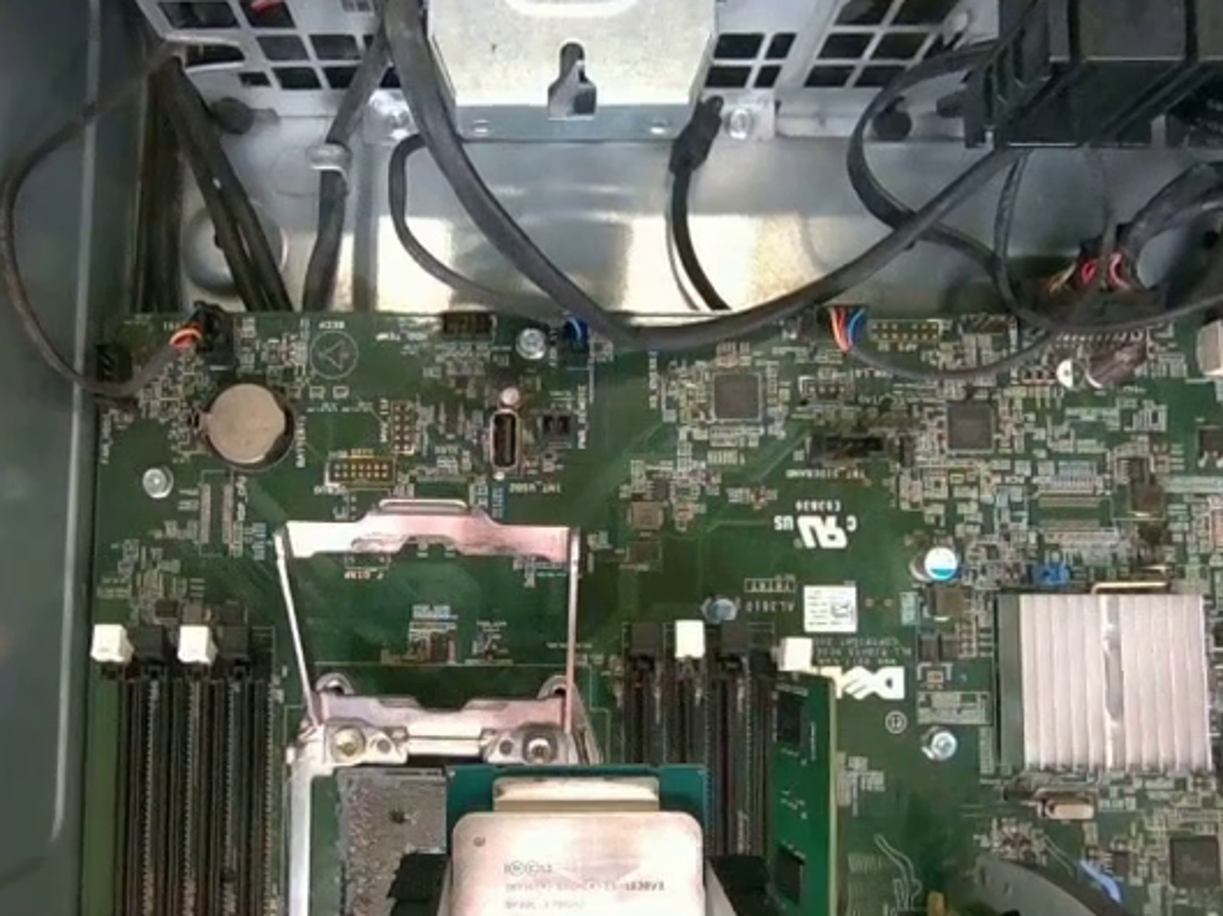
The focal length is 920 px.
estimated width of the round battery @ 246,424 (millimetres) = 23
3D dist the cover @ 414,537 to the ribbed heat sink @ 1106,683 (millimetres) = 166
